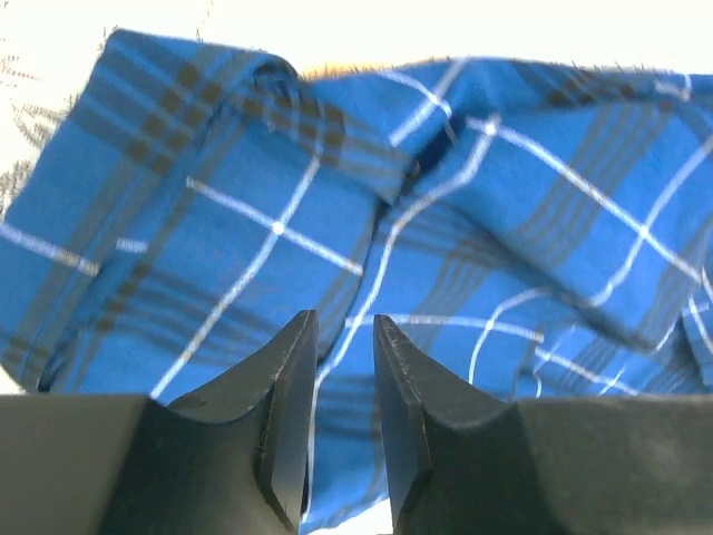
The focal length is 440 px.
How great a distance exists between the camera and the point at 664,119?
188mm

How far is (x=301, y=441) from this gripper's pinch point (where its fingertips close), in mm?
49

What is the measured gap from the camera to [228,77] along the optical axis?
144 millimetres

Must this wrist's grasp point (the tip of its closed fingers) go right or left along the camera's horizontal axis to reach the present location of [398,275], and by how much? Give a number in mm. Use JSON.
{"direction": "right", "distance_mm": 27}

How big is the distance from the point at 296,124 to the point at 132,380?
0.144 m

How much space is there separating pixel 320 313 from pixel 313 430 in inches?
3.03

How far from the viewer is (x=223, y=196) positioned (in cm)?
17.6

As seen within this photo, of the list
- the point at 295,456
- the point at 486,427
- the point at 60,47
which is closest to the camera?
the point at 486,427

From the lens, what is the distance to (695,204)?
8.66 inches

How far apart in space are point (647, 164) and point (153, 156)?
0.679ft

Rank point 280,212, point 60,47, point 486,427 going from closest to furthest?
point 486,427, point 60,47, point 280,212

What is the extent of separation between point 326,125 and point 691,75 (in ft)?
0.637

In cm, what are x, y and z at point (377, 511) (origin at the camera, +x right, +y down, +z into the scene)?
(2.6, 21.3, 38.6)

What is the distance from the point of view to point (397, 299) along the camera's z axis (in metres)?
0.234

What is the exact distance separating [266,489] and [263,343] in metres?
0.151

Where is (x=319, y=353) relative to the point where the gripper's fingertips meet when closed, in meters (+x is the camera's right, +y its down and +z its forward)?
(-0.014, 0.026, 0.086)

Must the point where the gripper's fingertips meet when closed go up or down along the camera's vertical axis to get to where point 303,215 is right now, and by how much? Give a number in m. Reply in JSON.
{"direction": "up", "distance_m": 0.043}

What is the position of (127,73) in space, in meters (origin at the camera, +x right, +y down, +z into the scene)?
(-0.070, -0.063, 0.137)

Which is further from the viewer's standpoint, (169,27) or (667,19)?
(667,19)

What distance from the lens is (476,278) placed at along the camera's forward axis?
0.250m

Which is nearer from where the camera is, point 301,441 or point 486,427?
point 486,427

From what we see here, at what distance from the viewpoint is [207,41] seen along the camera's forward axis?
0.159m

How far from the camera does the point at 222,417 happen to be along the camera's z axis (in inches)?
2.51

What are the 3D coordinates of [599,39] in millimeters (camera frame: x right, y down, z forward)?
(126, -116, 215)

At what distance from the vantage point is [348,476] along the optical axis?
0.781ft

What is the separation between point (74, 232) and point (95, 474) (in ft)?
0.469

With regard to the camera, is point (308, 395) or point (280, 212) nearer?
point (308, 395)
